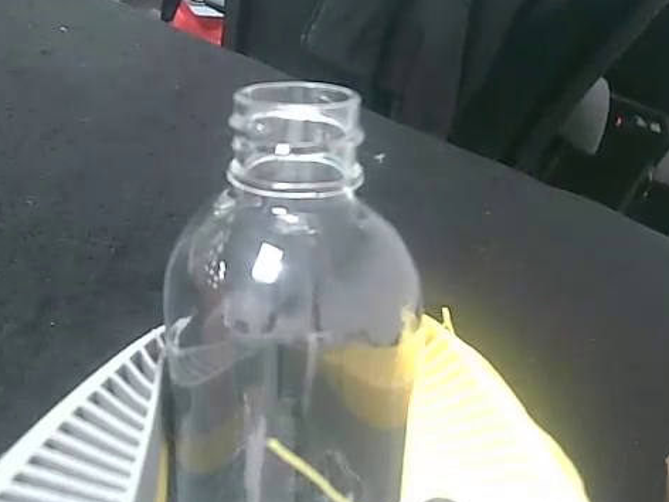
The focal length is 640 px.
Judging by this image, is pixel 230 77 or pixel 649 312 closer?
pixel 649 312

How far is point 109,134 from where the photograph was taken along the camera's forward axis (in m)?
0.408

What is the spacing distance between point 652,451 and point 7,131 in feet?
1.289

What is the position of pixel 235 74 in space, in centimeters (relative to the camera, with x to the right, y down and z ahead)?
(-7.9, -14.3, 51.0)

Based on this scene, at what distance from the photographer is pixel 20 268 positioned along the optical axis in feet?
1.010

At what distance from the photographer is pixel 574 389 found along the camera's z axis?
1.102 ft

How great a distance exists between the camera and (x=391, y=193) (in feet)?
1.405

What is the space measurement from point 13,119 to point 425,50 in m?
0.361

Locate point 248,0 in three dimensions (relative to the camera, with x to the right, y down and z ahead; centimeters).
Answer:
(-9.0, -26.3, 66.1)

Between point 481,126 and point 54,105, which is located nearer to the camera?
point 54,105

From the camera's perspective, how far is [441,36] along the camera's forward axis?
1.886ft

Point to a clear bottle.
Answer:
(288, 241)

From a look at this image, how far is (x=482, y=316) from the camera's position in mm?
358

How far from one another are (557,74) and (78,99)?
0.427m

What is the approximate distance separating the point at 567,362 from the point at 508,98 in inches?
13.96

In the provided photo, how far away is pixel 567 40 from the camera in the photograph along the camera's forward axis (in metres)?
0.587

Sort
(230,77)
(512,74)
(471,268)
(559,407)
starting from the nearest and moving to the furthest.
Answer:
1. (559,407)
2. (471,268)
3. (230,77)
4. (512,74)

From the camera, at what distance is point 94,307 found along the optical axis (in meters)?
0.303
